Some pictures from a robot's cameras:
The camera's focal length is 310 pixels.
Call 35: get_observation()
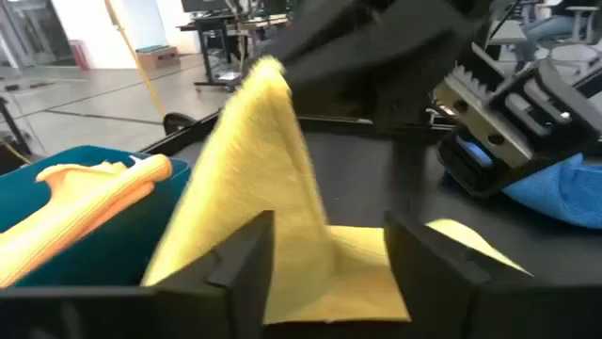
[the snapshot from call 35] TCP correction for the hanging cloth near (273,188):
Left: 0.021 meters, up: 0.014 meters.
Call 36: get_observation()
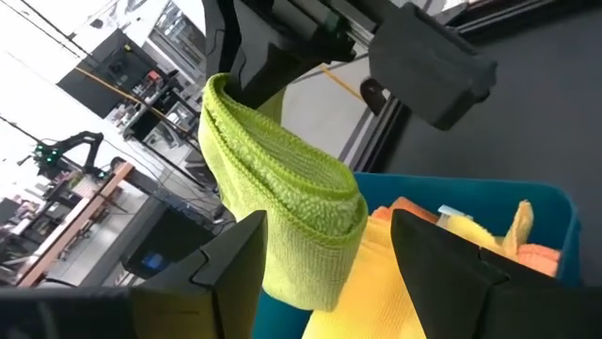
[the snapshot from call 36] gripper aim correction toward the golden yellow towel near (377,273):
Right: 0.035 meters, down: 0.066 meters.
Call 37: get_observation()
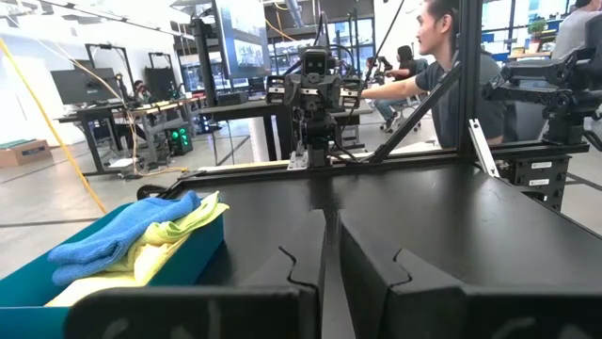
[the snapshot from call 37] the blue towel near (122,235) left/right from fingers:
Left: 0.210 meters.
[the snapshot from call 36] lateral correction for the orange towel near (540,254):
Right.
